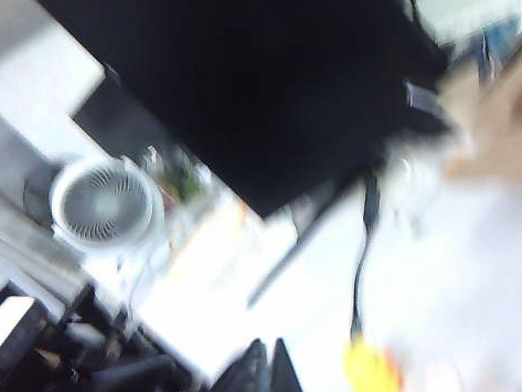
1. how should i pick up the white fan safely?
hold it by its outer housing, keep fingers out of the grille, and watch out for any cord.
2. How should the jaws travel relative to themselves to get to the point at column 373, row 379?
Move 4.7 centimetres to the right, 26.5 centimetres down and 17.3 centimetres forward.
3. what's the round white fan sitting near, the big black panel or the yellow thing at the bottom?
the fan is nearer the big black panel, off to its left.
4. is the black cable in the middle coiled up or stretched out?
stretched out
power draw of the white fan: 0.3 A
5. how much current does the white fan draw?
the white fan draws 0.3 A.
